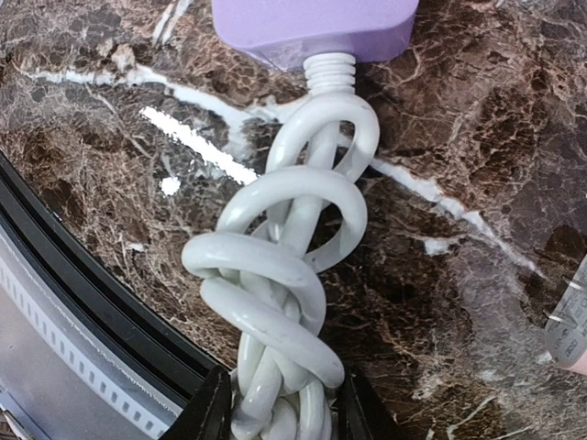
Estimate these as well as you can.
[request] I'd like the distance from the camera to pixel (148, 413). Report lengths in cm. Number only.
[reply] 17.1
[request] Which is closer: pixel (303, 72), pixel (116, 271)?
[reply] pixel (303, 72)
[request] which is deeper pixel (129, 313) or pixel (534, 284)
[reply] pixel (129, 313)
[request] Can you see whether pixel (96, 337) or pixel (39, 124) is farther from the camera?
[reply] pixel (96, 337)
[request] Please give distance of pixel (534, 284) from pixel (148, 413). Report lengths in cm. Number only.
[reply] 22.8
